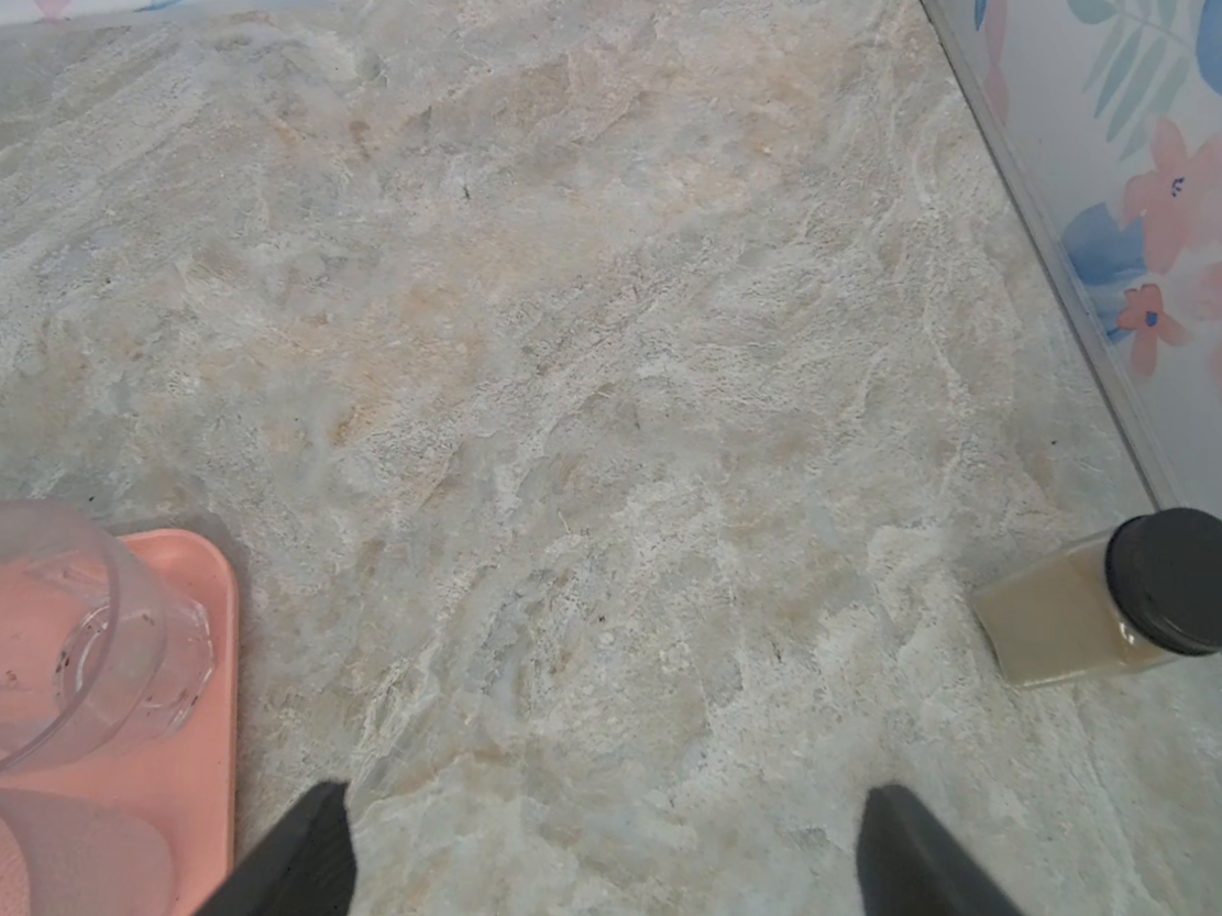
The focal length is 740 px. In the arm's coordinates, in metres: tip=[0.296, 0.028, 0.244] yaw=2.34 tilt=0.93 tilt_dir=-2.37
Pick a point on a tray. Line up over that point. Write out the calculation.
Tray: pixel (216, 770)
Going straight down, the gripper lands at: (598, 807)
Offset right in the image ≈ -0.156 m
Offset up in the image ≈ 0.014 m
Image right, in the arm's axes = (cos(yaw), sin(yaw)) = (cos(2.34), sin(2.34)) = (-0.696, 0.718)
Image up, in the arm's axes = (-sin(yaw), cos(yaw)) = (-0.718, -0.696)
Move = offset right · image right + offset up · image up = -0.156 · (-0.696, 0.718) + 0.014 · (-0.718, -0.696) = (0.099, -0.122) m
Target = tip + move = (0.296, 0.028) + (0.099, -0.122) = (0.395, -0.094) m
Distance to move = √(0.099² + (-0.122)²) = 0.157 m
Lined up already (within 0.02 m)? 0.157 ≥ 0.02, so no
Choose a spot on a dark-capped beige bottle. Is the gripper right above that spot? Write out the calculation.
Dark-capped beige bottle: pixel (1115, 617)
Going straight down, the gripper lands at: (598, 807)
Offset right in the image ≈ 0.172 m
Offset up in the image ≈ 0.052 m
Image right, in the arm's axes = (cos(yaw), sin(yaw)) = (cos(2.34), sin(2.34)) = (-0.696, 0.718)
Image up, in the arm's axes = (-sin(yaw), cos(yaw)) = (-0.718, -0.696)
Move = offset right · image right + offset up · image up = 0.172 · (-0.696, 0.718) + 0.052 · (-0.718, -0.696) = (-0.157, 0.087) m
Target = tip + move = (0.296, 0.028) + (-0.157, 0.087) = (0.139, 0.115) m
Distance to move = √((-0.157)² + 0.087²) = 0.179 m
Lined up (within 0.02 m)? 0.179 ≥ 0.02, so no
